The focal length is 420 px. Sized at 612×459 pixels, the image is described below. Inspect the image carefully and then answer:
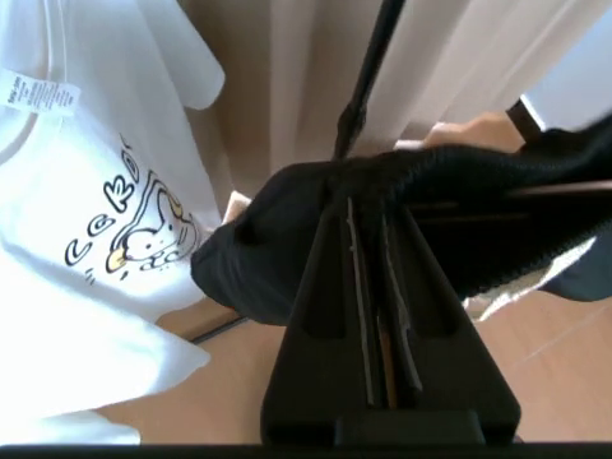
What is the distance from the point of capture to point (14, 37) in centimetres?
29.4

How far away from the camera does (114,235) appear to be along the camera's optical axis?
18.09 inches

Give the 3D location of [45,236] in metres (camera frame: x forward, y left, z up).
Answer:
(0.352, 0.211, -0.006)

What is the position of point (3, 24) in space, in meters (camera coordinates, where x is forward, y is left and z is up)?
(0.287, 0.200, 0.135)

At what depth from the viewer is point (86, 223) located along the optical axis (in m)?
0.407

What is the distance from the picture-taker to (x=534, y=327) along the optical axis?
126.9 cm

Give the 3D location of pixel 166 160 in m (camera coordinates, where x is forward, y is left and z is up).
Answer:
(0.609, 0.198, 0.100)

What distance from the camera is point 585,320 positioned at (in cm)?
128.5

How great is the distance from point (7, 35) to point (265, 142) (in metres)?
0.651

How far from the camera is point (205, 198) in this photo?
824 millimetres

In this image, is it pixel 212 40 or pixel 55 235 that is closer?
pixel 55 235

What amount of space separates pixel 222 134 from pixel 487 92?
0.861 metres

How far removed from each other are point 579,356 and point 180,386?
47.66 inches

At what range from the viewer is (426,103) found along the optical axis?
1169mm

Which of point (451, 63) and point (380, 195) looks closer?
point (380, 195)

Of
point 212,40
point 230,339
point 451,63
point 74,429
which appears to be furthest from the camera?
point 230,339

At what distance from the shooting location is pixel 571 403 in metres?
1.196

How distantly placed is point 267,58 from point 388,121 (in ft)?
1.853

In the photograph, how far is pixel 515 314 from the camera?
50.42 inches

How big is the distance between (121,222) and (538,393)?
1.272 metres

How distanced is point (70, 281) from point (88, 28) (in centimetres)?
23.3

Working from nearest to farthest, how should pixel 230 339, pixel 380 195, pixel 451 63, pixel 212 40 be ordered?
1. pixel 380 195
2. pixel 212 40
3. pixel 451 63
4. pixel 230 339

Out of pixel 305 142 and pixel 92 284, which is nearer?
pixel 92 284
